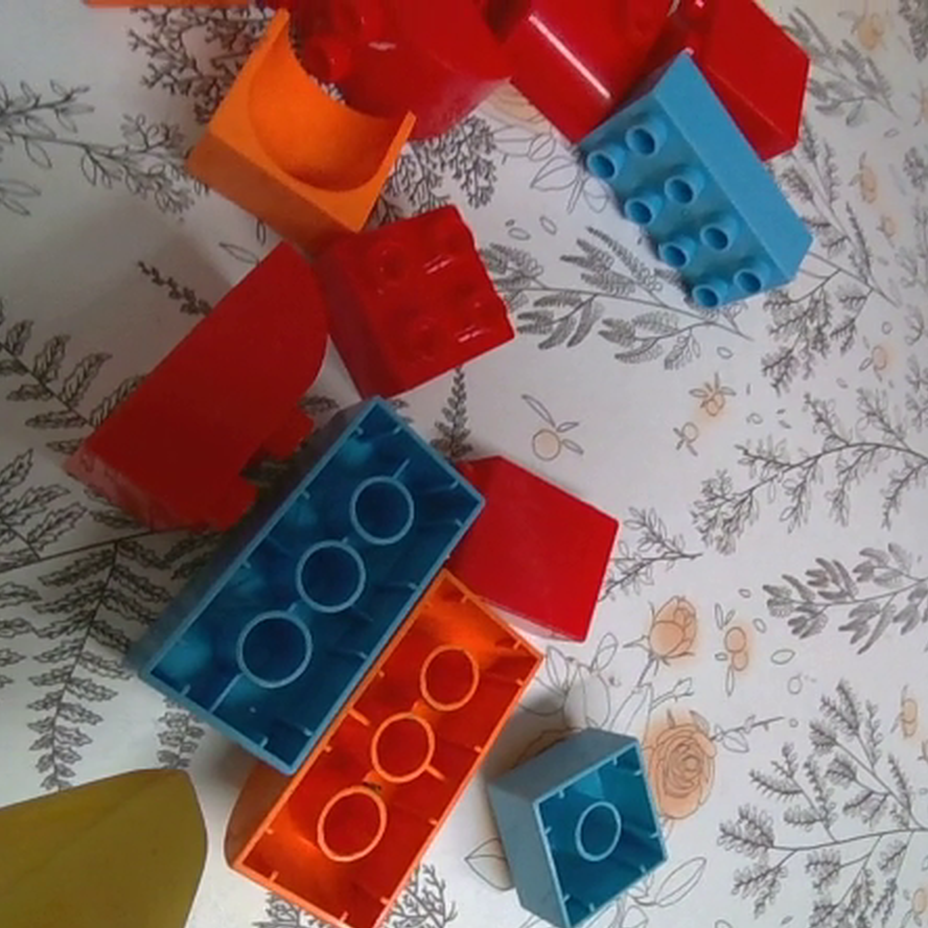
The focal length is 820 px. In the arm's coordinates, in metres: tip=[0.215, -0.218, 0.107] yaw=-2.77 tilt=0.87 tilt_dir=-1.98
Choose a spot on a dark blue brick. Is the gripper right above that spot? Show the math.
Dark blue brick: at (312, 586)
Spot straight below the gripper: (347, 728)
Offset right in the image ~ -0.007 m
Offset up in the image ~ 0.027 m
Image right, in the arm's axes = (cos(yaw), sin(yaw)) = (cos(-2.77), sin(-2.77)) = (-0.932, -0.363)
Image up, in the arm's axes = (-sin(yaw), cos(yaw)) = (0.363, -0.932)
Move = offset right * image right + offset up * image up = -0.007 * (-0.932, -0.363) + 0.027 * (0.363, -0.932) = (0.016, -0.023) m
Target = tip + move = (0.215, -0.218) + (0.016, -0.023) = (0.231, -0.241) m
Length of the move = sqrt(0.016**2 + (-0.023)**2) = 0.028 m
Lined up (within 0.02 m)? 0.028 >= 0.02, so no
